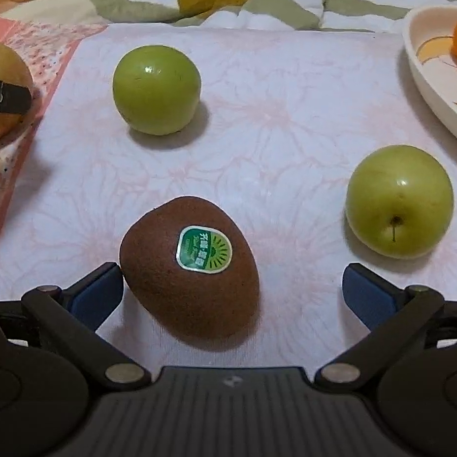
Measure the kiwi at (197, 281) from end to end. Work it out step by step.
True size: about 6.0 cm
Edge pixels: (157, 208), (227, 336)
Size in pixels = sqrt((227 - 157)^2 + (336 - 208)^2) = 146 px
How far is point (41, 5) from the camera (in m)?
0.601
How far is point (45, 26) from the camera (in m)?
0.343
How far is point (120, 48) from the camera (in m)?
0.276
